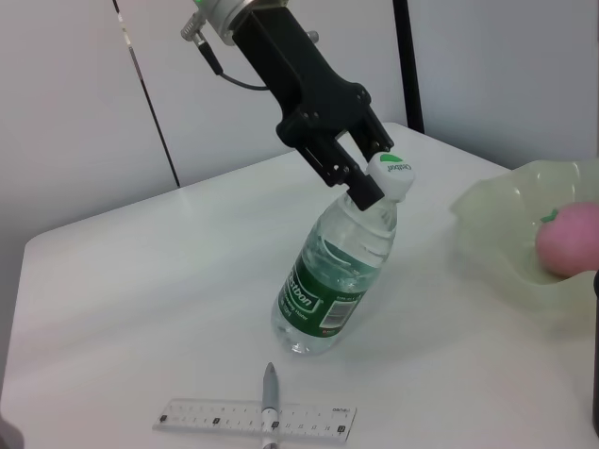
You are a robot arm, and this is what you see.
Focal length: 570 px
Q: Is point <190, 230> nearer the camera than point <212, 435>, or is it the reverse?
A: point <212, 435>
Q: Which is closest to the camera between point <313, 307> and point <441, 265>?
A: point <313, 307>
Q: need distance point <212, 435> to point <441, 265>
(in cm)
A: 26.3
